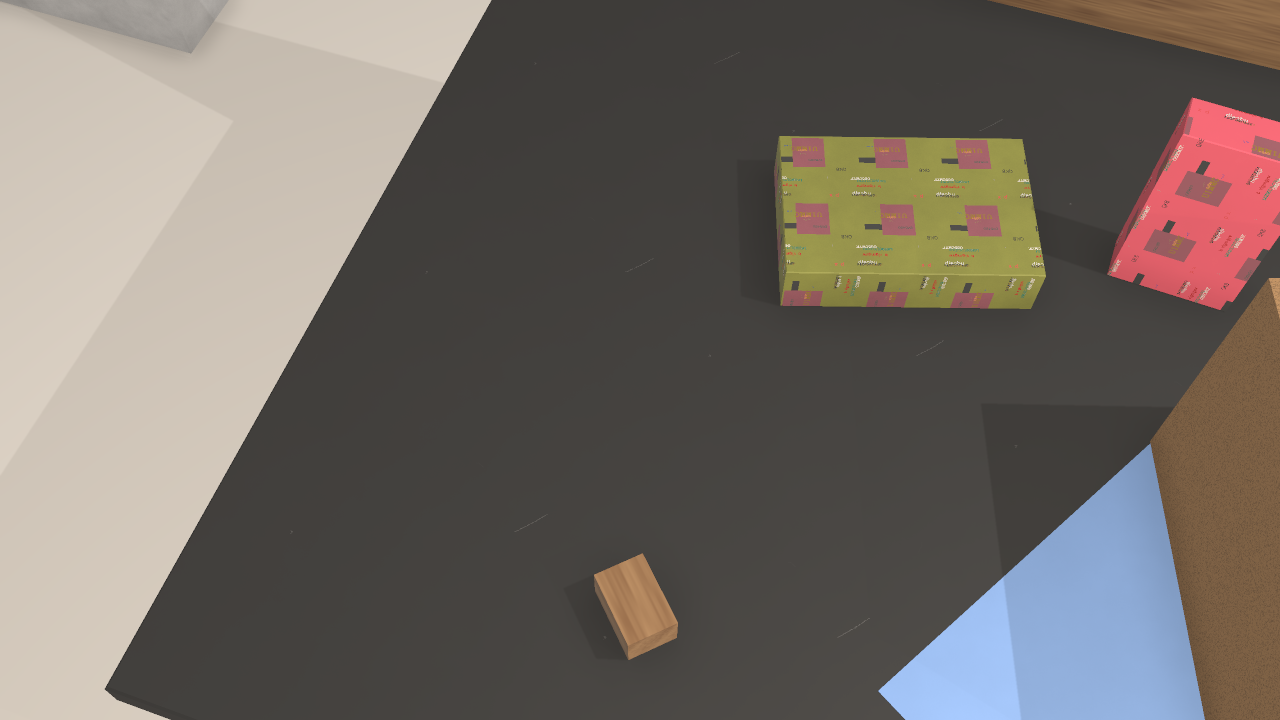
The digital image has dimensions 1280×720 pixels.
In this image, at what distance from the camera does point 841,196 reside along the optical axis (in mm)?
1061

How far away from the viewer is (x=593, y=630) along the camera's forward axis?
0.926 metres

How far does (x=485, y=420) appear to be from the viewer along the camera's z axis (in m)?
1.011

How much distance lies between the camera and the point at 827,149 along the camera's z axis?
1.086 m

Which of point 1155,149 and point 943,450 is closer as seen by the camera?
point 943,450

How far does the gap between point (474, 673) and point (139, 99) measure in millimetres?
1566

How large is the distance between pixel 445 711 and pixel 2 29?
1823 mm

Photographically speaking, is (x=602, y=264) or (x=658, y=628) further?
(x=602, y=264)

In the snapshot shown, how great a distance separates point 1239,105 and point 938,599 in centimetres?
56.3

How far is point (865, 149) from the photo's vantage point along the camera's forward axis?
1.086 m

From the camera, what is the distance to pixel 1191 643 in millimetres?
918

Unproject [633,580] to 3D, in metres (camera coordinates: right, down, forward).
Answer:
(-0.004, 0.153, 0.912)

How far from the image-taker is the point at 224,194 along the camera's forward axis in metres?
2.054

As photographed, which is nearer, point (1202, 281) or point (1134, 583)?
point (1134, 583)

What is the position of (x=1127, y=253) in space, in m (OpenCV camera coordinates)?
(0.388, -0.085, 1.050)

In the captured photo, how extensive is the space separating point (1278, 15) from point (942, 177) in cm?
35.4

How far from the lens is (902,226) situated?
3.433 feet
